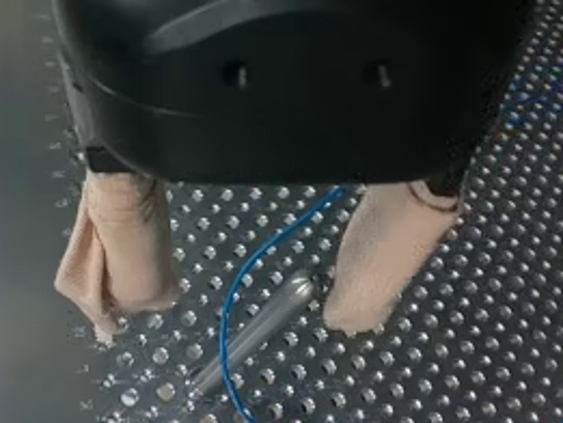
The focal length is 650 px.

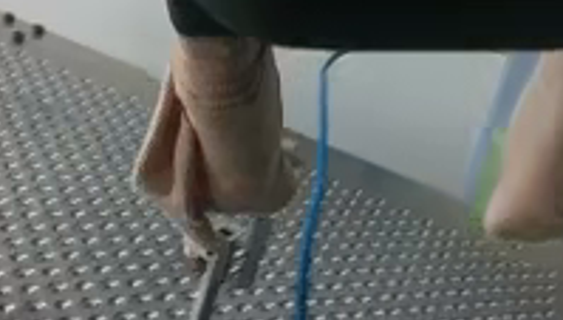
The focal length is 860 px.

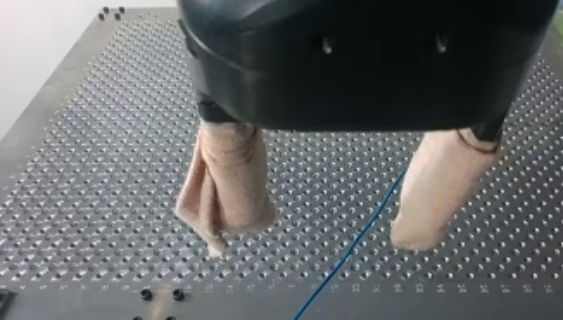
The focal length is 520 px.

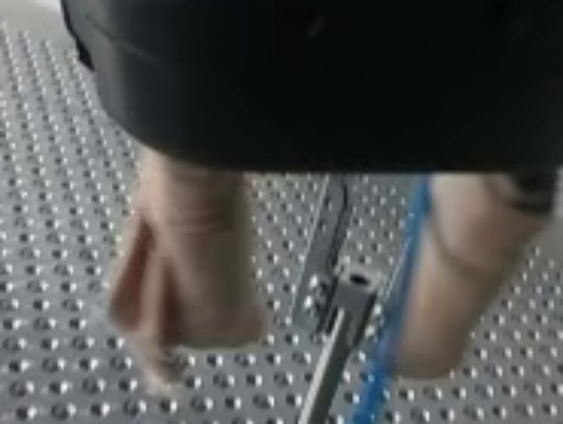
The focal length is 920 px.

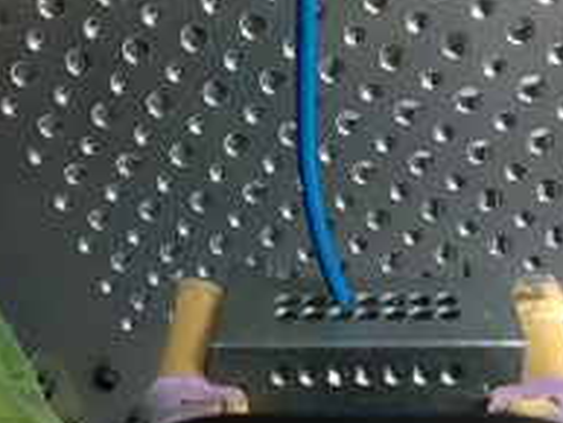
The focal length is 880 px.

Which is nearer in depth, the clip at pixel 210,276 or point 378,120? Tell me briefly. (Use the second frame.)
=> Looks like the clip at pixel 210,276.
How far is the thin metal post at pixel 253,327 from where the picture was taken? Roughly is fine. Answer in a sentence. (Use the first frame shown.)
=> The depth is 268 mm.
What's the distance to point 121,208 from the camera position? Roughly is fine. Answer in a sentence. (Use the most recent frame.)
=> Its depth is about 324 mm.
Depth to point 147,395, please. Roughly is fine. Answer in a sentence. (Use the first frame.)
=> It's about 345 mm away.
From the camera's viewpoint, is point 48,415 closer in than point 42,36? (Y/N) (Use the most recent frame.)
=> N
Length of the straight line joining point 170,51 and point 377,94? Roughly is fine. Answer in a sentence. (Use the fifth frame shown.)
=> I'd say 68 mm.
